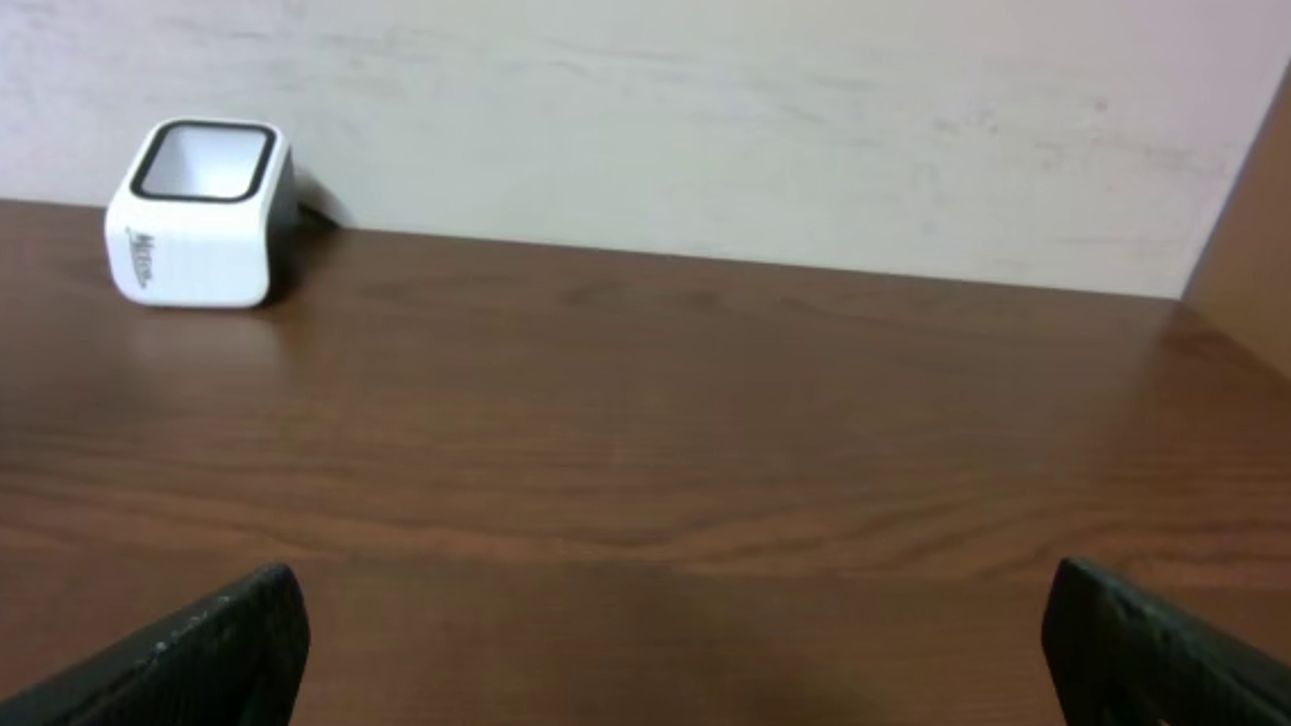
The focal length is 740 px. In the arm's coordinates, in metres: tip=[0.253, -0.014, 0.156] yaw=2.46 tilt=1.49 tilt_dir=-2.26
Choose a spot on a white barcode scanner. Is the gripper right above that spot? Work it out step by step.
White barcode scanner: at (205, 203)
Spot straight below the gripper: below the image
Error right in the image ≈ -0.264 m
Error up in the image ≈ 0.348 m
Image right, in the arm's axes = (cos(yaw), sin(yaw)) = (cos(2.46), sin(2.46)) = (-0.777, 0.630)
Image up, in the arm's axes = (-sin(yaw), cos(yaw)) = (-0.630, -0.777)
Move = error right × image right + error up × image up = -0.264 × (-0.777, 0.630) + 0.348 × (-0.630, -0.777) = (-0.014, -0.437) m
Goal = tip + move = (0.253, -0.014) + (-0.014, -0.437) = (0.239, -0.451) m
Distance to move = √((-0.014)² + (-0.437)²) = 0.437 m
Lined up (within 0.02 m)? 0.437 ≥ 0.02, so no
